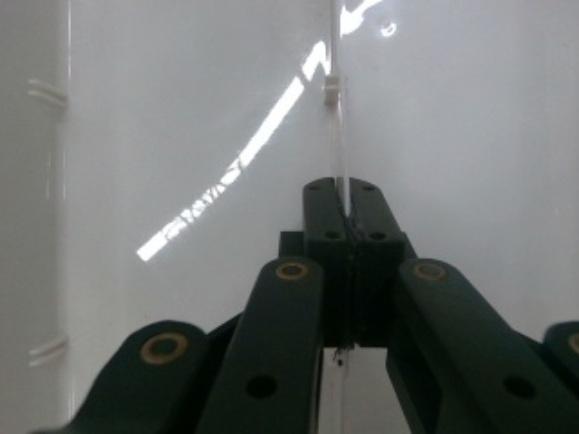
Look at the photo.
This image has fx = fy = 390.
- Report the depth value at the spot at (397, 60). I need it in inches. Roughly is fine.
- Roughly 6 in.
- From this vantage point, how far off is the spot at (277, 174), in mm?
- It's about 161 mm away.
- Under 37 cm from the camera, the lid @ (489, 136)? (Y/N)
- Y.
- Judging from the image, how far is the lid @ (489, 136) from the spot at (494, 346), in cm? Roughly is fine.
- I'd say 12 cm.
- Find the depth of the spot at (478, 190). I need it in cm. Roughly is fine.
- It's 15 cm away.
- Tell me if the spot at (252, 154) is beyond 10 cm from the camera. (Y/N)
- Y.
